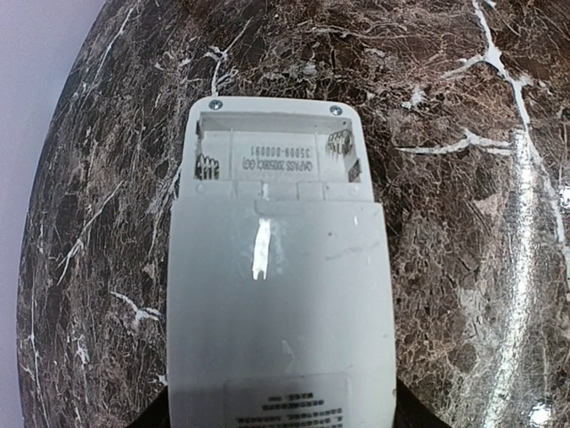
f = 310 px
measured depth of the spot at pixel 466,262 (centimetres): 14
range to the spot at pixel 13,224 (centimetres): 38
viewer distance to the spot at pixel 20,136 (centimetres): 38
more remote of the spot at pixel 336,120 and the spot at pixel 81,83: spot at pixel 81,83
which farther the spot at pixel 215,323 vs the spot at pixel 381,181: spot at pixel 381,181
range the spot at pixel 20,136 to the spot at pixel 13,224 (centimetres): 15
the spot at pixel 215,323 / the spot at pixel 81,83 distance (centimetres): 48
